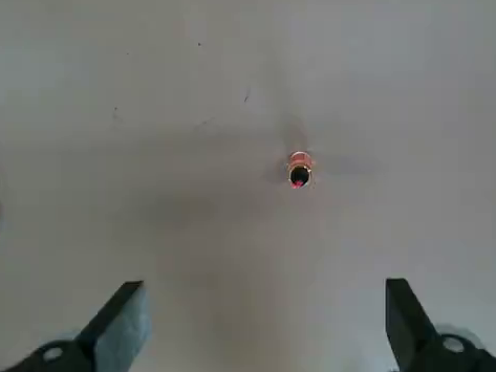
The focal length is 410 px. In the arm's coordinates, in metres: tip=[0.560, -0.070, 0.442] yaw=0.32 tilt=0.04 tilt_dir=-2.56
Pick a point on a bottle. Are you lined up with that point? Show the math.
Bottle: pixel (300, 171)
Where the gripper would land: (298, 139)
Gap right in the picture ≈ 0.003 m
Gap up in the picture ≈ -0.035 m
Picture right, in the arm's axes = (cos(yaw), sin(yaw)) = (cos(0.32), sin(0.32)) = (0.949, 0.315)
Picture up, in the arm's axes = (-sin(yaw), cos(yaw)) = (-0.315, 0.949)
Move = gap right × picture right + gap up × picture up = 0.003 × (0.949, 0.315) + (-0.035) × (-0.315, 0.949) = (0.014, -0.032) m
Target = tip + move = (0.560, -0.070) + (0.014, -0.032) = (0.574, -0.102) m
Length of the move = √(0.014² + (-0.032)²) = 0.035 m
Lined up (within 0.02 m)? 0.035 ≥ 0.02, so no
